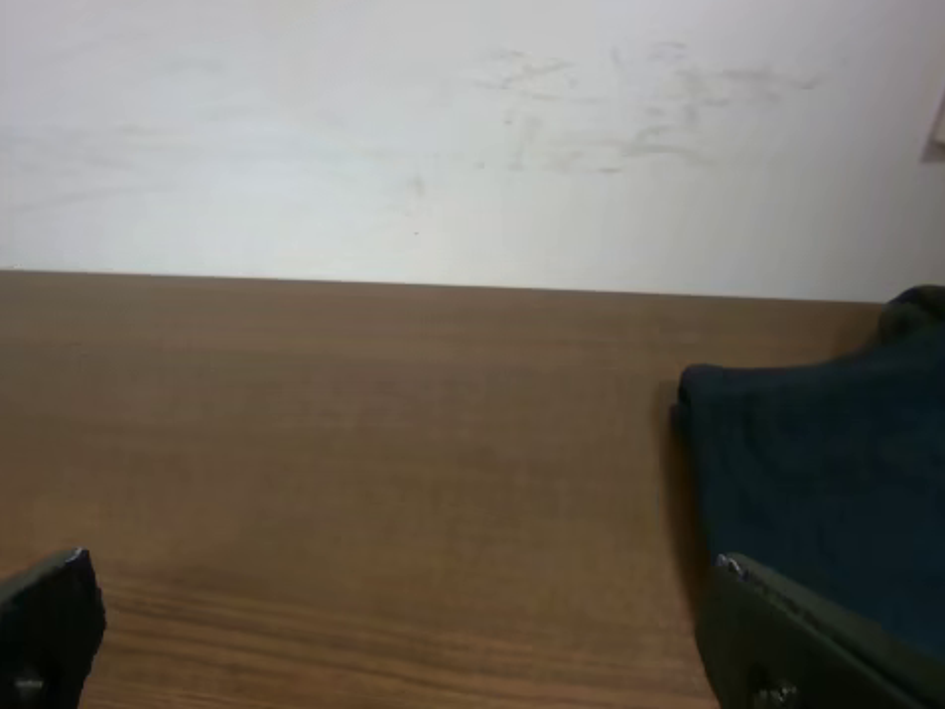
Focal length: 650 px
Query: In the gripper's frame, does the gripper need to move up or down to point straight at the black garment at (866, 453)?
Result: You'd move down.
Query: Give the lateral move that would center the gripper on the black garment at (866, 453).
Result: It's 26.3 cm right.
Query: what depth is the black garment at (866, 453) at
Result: Roughly 36.1 cm from the viewpoint.
